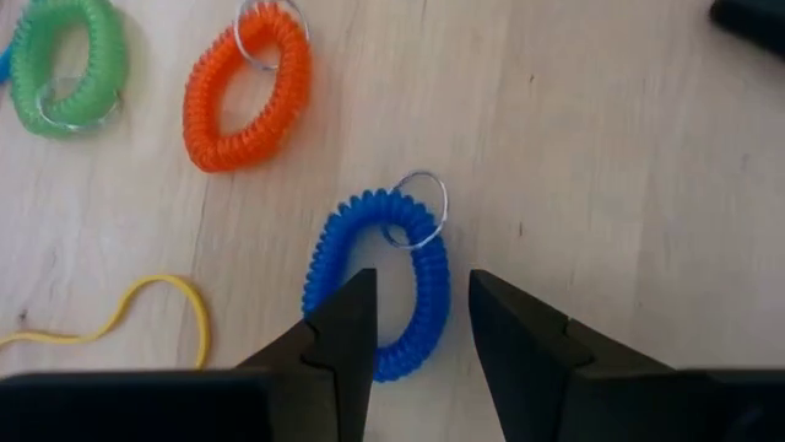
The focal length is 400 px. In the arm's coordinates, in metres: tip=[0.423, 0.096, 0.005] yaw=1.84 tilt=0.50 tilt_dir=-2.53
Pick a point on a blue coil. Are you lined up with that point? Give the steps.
Blue coil: at (380, 208)
Where the gripper would land: (431, 285)
Offset right in the image ≈ -0.015 m
Offset up in the image ≈ 0.024 m
Image right, in the arm's axes = (cos(yaw), sin(yaw)) = (cos(1.84), sin(1.84)) = (-0.266, 0.964)
Image up, in the arm's axes = (-sin(yaw), cos(yaw)) = (-0.964, -0.266)
Move = offset right × image right + offset up × image up = -0.015 × (-0.266, 0.964) + 0.024 × (-0.964, -0.266) = (-0.019, -0.021) m
Target = tip + move = (0.423, 0.096) + (-0.019, -0.021) = (0.404, 0.075) m
Distance to move = √((-0.019)² + (-0.021)²) = 0.028 m
Lined up (within 0.02 m)? 0.028 ≥ 0.02, so no
